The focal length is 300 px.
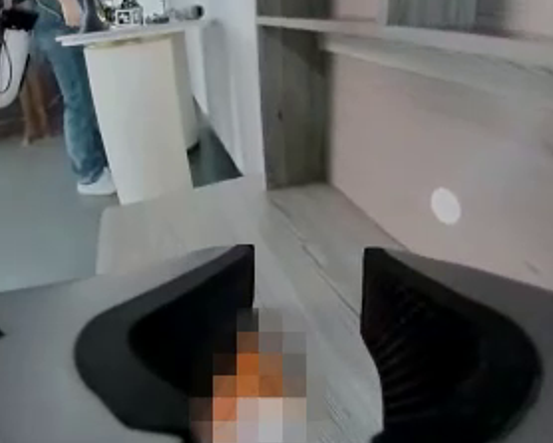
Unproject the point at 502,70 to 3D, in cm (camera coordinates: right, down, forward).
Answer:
(22.5, -13.3, 22.1)

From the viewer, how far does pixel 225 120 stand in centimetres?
145.4

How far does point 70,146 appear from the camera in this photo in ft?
4.147

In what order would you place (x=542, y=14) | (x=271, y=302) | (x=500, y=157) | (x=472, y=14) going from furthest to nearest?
1. (x=271, y=302)
2. (x=500, y=157)
3. (x=472, y=14)
4. (x=542, y=14)

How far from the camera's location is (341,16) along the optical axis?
411 millimetres

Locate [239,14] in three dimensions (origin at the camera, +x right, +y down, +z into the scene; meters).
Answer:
(-0.148, -0.698, 0.870)

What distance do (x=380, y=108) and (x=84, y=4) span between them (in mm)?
885

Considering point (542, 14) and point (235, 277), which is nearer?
point (235, 277)

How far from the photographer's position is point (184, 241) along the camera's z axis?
530 millimetres

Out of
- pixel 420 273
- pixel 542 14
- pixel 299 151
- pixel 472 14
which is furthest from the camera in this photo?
pixel 299 151

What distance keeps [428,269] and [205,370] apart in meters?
0.069

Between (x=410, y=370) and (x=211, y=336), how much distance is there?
59 millimetres

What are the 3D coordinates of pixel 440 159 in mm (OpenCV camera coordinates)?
(212, -69, 351)

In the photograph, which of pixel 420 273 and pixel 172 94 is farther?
pixel 172 94

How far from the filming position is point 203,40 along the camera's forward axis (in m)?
1.514

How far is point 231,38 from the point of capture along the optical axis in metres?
1.025

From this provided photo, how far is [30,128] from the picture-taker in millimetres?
1996

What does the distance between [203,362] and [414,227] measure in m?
0.425

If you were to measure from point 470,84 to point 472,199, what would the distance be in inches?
5.60

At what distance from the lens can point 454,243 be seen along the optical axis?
38.3 cm

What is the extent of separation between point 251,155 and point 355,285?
2.715 feet

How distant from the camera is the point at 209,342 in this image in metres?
0.094

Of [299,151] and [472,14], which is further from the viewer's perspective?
[299,151]
